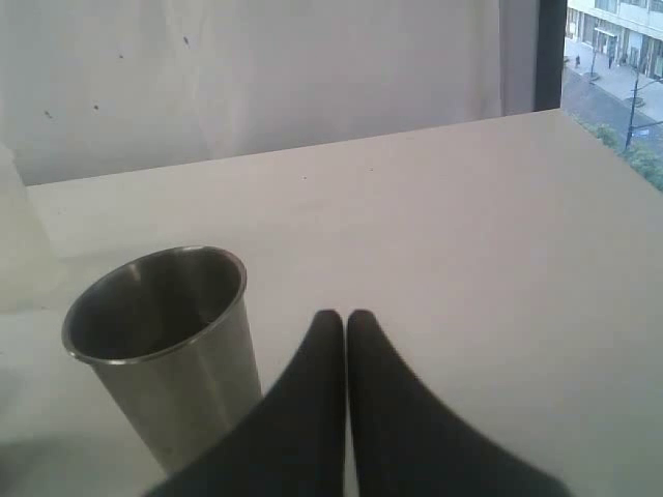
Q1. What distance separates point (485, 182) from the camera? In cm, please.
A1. The depth is 59.6 cm.

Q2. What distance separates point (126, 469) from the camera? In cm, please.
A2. The depth is 32.1 cm.

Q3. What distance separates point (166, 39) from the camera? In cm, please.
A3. The depth is 75.8 cm.

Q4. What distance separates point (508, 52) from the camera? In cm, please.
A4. The depth is 79.4 cm.

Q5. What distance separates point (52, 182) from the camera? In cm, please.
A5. The depth is 84.8 cm.

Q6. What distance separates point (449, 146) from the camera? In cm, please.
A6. The depth is 70.2 cm.

